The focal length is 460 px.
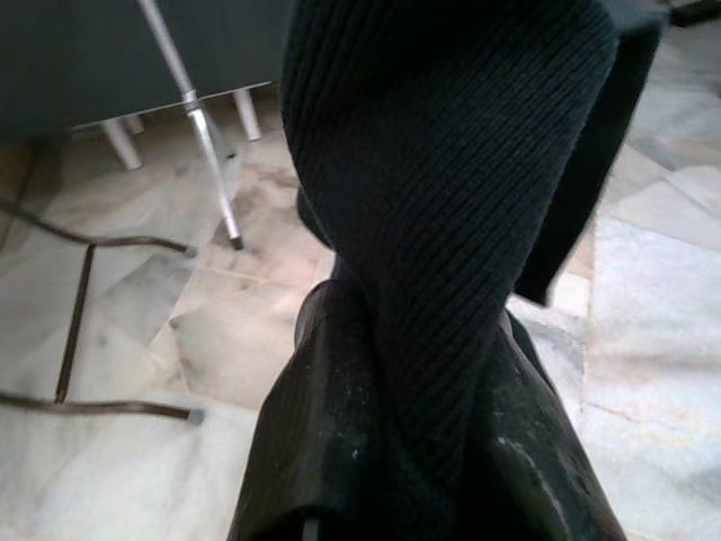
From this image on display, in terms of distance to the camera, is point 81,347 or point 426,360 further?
point 81,347

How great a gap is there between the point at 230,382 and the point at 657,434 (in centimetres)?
75.7

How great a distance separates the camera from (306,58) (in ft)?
0.206

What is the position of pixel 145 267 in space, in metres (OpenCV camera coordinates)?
(-0.540, -0.006, 1.107)

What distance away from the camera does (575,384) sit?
0.815m

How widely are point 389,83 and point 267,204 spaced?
3.981 feet

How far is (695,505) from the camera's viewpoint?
27.08 inches

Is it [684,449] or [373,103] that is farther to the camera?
[684,449]

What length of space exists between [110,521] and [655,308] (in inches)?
41.69

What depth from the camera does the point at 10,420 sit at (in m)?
0.856

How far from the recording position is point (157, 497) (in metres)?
0.743

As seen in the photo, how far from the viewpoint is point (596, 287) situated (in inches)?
37.42

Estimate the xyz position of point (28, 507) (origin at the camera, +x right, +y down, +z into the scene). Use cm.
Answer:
(-56.5, 39.7, 75.6)

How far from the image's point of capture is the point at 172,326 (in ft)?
3.186

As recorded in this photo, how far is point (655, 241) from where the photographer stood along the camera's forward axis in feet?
3.351

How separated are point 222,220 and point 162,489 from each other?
67.7cm

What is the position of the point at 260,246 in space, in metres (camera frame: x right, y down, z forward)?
(-0.260, -0.059, 1.123)

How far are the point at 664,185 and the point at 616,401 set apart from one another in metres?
0.649

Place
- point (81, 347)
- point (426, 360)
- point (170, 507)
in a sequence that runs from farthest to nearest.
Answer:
point (81, 347) > point (170, 507) > point (426, 360)

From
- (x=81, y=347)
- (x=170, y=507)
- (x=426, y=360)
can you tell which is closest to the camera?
(x=426, y=360)

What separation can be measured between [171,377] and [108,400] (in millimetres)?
121

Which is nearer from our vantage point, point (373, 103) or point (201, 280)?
point (373, 103)

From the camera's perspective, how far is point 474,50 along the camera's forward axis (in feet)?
0.194
